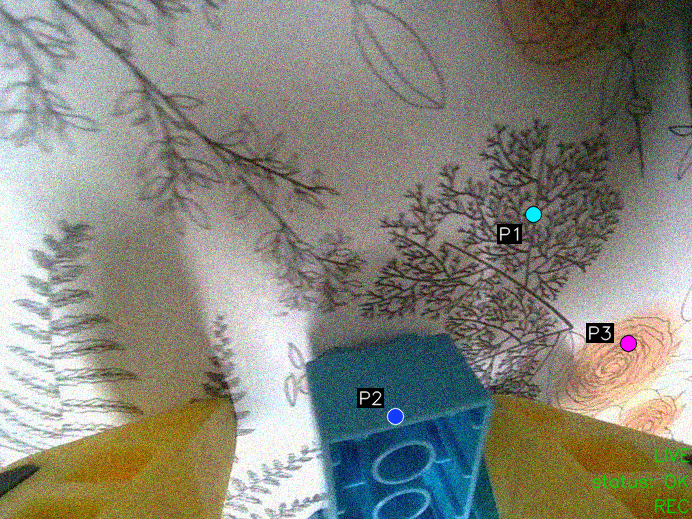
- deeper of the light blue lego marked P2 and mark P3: mark P3
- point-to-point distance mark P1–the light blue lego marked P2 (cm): 4.9
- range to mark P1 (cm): 8.7
